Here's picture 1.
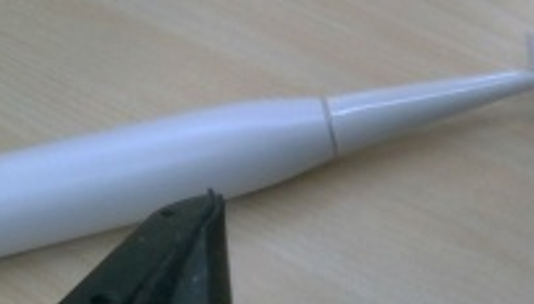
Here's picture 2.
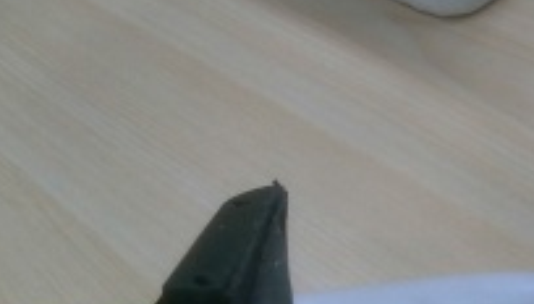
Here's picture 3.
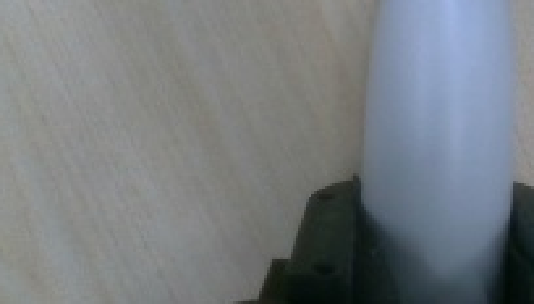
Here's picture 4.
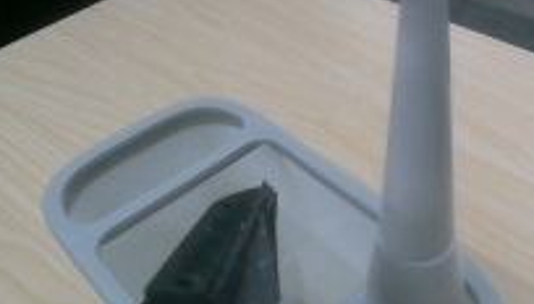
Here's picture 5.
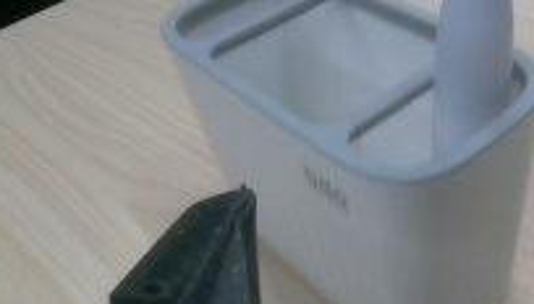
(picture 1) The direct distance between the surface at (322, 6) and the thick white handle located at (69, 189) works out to 10 centimetres.
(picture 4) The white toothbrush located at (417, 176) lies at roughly 10 centimetres from the camera.
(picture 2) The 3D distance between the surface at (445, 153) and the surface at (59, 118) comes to 16 centimetres.
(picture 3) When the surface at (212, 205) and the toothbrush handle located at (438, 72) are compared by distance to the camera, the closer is the toothbrush handle located at (438, 72).
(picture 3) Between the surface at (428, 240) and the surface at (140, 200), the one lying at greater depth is the surface at (140, 200).
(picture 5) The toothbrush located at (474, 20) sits 15 centimetres from the camera.
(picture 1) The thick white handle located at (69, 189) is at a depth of 15 centimetres.
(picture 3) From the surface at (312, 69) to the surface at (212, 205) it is 3 centimetres.
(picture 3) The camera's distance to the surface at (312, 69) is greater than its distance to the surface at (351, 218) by 2 centimetres.
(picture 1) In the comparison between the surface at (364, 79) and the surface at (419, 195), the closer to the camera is the surface at (419, 195).
